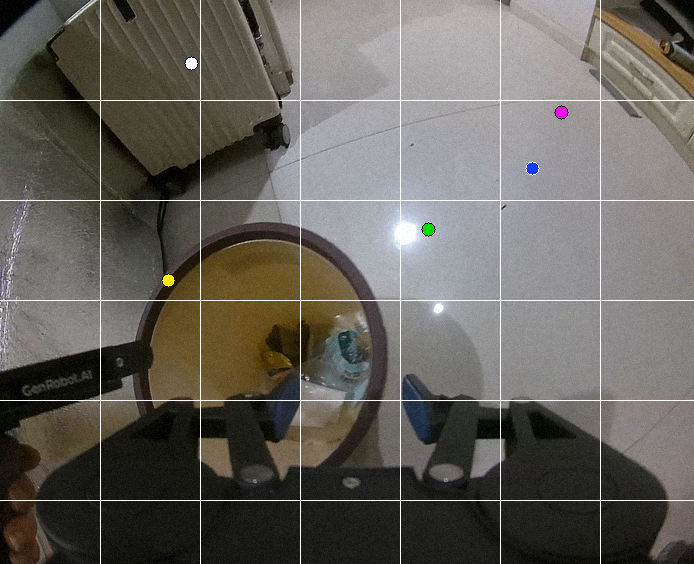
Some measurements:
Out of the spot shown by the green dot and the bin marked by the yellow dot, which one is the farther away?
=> My answer is the spot shown by the green dot.
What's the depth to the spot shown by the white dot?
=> Close to 41.8 centimeters.
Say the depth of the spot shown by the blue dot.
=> That's 57.1 centimeters.
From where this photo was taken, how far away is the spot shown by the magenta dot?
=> That's 61.8 centimeters.
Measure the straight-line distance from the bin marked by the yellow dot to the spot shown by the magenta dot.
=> About 94.5 centimeters.
